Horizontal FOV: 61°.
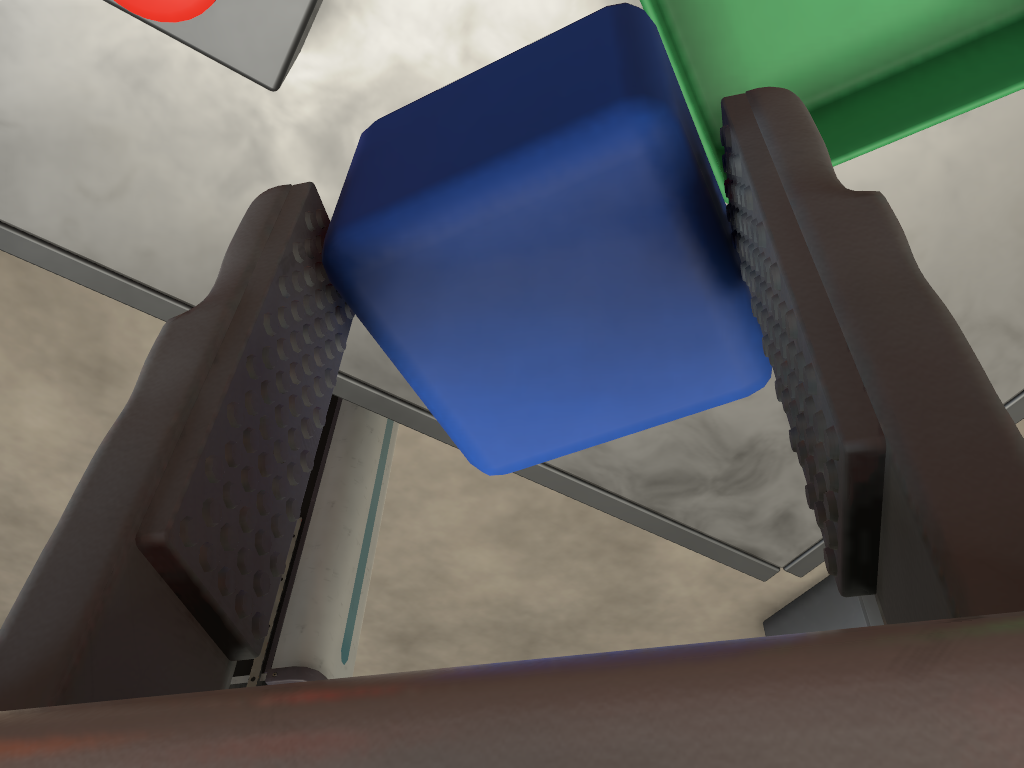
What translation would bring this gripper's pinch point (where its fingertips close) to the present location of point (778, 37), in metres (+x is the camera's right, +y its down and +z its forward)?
(0.150, -0.165, 0.358)

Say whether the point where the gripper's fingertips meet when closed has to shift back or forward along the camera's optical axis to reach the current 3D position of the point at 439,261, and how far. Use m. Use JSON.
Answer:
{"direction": "back", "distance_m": 0.021}

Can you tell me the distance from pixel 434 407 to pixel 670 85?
60 mm

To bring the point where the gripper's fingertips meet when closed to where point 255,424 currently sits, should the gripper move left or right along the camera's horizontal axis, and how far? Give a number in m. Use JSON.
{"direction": "left", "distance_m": 0.033}

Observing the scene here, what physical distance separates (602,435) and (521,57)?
62mm

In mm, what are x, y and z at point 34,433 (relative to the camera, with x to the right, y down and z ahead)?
(-1071, 111, 1963)

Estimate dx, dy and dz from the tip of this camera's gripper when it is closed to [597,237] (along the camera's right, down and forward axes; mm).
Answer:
(9, 13, -24)

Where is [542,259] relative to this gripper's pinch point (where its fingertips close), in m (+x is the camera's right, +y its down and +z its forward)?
(0.002, 0.016, -0.021)

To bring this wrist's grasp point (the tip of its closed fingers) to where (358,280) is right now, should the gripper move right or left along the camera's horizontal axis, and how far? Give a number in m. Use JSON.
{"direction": "left", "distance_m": 0.024}

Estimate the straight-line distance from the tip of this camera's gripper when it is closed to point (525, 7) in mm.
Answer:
400

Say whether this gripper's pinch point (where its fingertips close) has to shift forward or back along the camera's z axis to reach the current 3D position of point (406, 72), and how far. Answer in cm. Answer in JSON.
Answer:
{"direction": "forward", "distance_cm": 38.3}

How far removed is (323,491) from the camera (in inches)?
41.49

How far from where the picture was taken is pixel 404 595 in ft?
7.631

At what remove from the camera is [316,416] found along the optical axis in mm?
121

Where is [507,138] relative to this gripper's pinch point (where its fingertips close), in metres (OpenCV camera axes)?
(-0.003, 0.000, -0.024)

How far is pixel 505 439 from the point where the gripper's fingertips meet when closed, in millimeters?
43

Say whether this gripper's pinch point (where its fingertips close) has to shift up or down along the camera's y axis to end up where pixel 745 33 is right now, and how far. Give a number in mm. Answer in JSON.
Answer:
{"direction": "up", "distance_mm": 167}

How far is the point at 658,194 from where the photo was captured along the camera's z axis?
0.374 feet

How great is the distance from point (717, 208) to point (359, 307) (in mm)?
54

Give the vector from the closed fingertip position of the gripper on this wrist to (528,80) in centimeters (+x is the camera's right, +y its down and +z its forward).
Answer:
(0.0, -1.2, -1.2)
